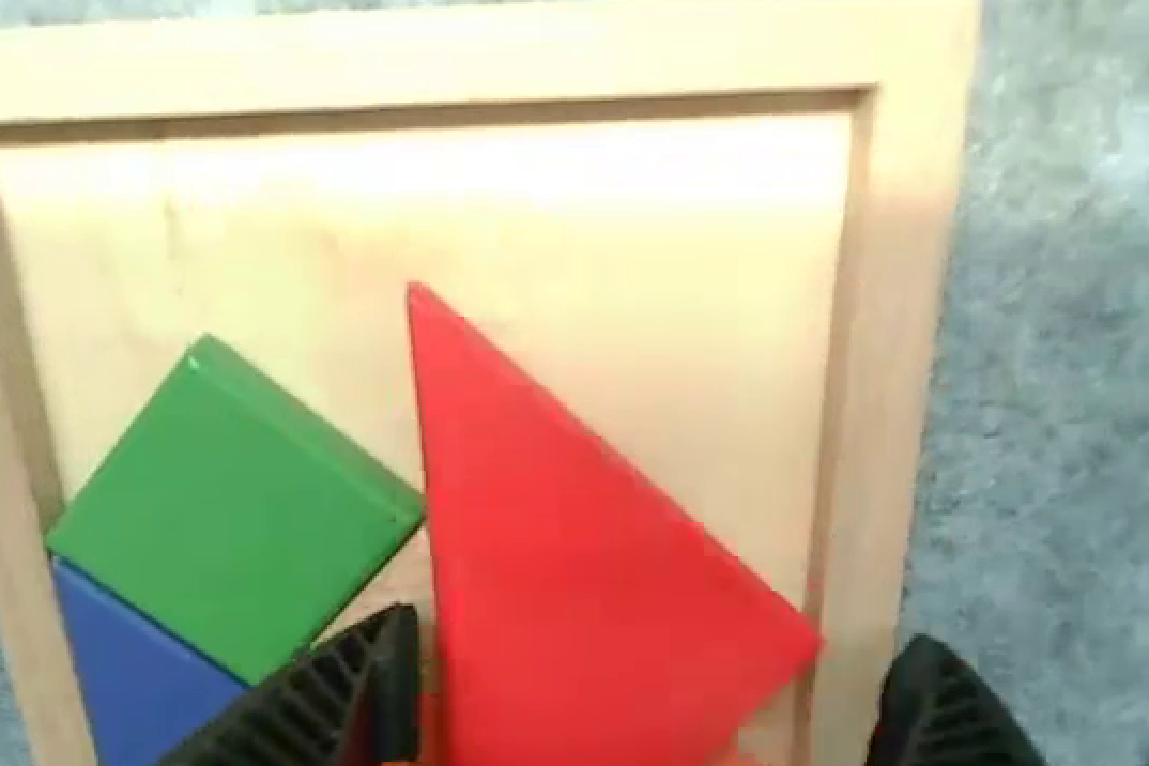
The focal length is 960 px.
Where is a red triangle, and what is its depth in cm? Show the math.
Location: (615, 645)
Opposite edges: (439, 628), (782, 600)
Span in the image = √((782 - 439)² + (628 - 600)²) = 344 px
Physical span ≈ 4.4 cm
Distance from the camera = focal length × physical span / span in the image = 960 × 4.4 / 344 = 12.3 cm
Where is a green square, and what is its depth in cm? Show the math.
Location: (234, 516)
Opposite edges: (124, 437), (343, 604)
Span in the image = √((343 - 124)² + (604 - 437)²) = 275 px
Physical span ≈ 3.4 cm
Distance from the camera = focal length × physical span / span in the image = 960 × 3.4 / 275 = 11.9 cm
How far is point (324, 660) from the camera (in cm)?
11.0
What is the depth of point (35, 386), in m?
0.122
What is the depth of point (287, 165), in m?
0.113
